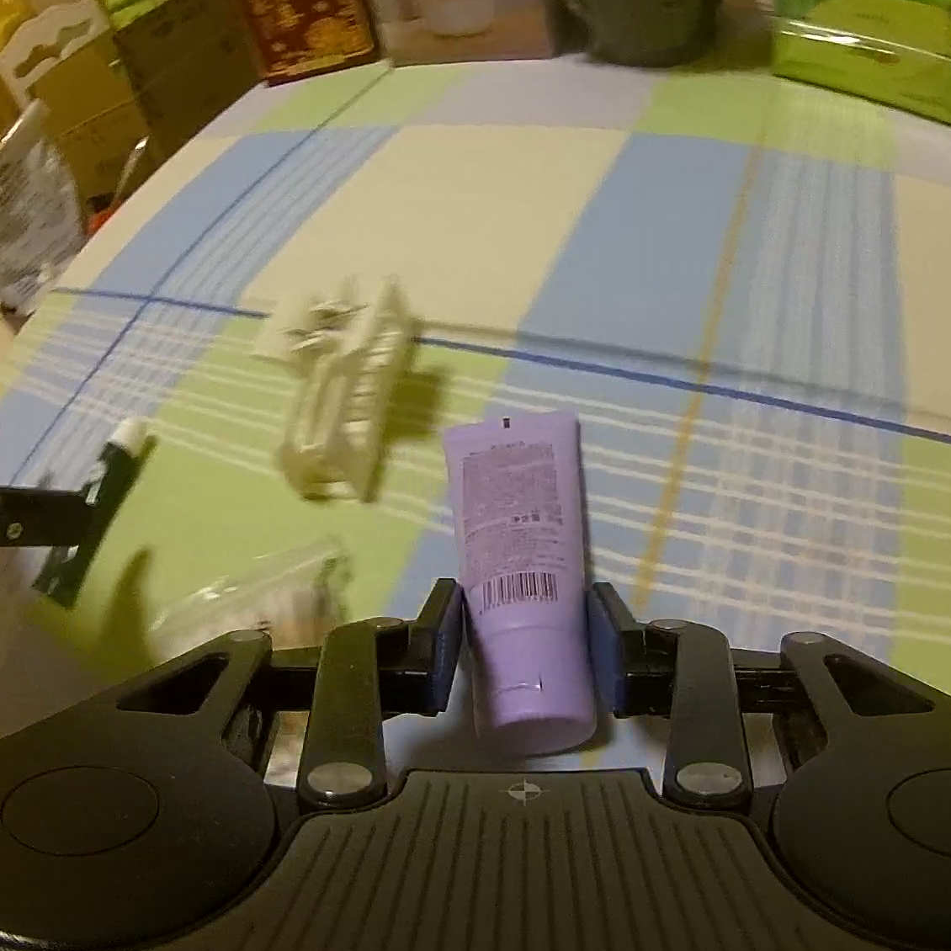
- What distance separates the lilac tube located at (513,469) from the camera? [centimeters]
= 16.3
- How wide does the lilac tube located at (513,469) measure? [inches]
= 1.0
